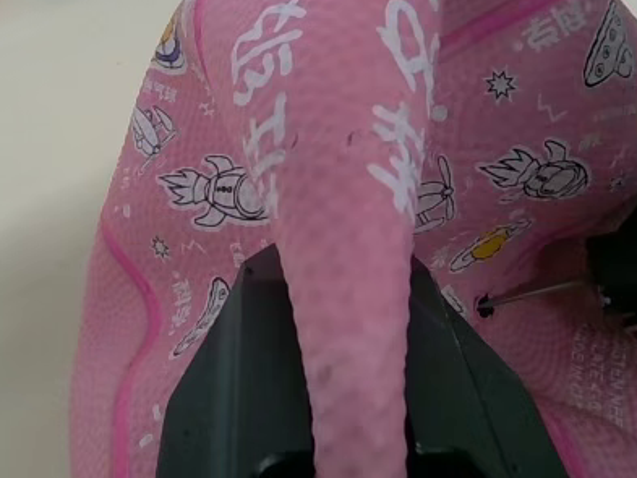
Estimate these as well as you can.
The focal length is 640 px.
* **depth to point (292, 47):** 7 centimeters
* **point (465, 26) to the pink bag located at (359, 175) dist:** 5 centimeters
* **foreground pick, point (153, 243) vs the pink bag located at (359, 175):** the pink bag located at (359, 175)
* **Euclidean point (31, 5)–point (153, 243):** 31 centimeters
